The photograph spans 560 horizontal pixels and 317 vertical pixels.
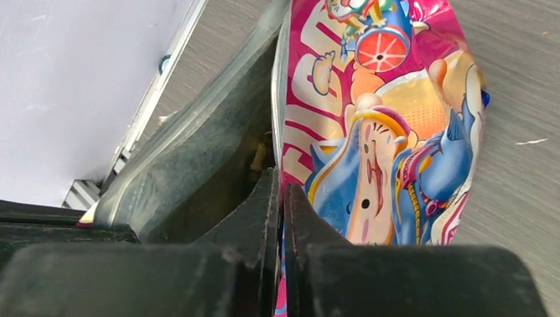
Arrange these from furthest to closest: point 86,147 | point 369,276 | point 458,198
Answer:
1. point 86,147
2. point 458,198
3. point 369,276

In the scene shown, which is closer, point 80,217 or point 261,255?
point 261,255

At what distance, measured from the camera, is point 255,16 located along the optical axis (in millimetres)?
467

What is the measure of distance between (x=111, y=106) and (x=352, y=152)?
1.672 feet

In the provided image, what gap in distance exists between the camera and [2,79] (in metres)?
0.429

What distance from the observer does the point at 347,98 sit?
0.157 metres

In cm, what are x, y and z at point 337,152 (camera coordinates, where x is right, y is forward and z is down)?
(2.5, 15.7, -0.3)

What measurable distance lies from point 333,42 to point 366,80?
0.027 m

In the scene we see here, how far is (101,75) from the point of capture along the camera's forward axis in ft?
1.731

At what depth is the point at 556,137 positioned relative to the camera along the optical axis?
32.2 cm

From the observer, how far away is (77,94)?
0.515m

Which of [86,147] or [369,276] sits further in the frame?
[86,147]

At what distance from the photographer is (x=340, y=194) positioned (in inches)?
6.35

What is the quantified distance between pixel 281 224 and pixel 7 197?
56.6 centimetres

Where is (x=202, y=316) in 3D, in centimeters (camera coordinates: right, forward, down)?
(-0.7, 3.4, 1.4)

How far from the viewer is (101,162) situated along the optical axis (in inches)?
24.41

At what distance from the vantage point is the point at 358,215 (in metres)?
0.171

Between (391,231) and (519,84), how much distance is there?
0.803 ft

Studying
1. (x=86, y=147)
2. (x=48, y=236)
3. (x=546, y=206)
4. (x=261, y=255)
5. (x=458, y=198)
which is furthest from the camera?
(x=86, y=147)

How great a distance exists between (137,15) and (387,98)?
1.521 feet

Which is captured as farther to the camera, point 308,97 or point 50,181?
point 50,181

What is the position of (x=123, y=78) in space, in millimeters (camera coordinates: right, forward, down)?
(-240, 559, -123)

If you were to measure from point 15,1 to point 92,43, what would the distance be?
104 mm
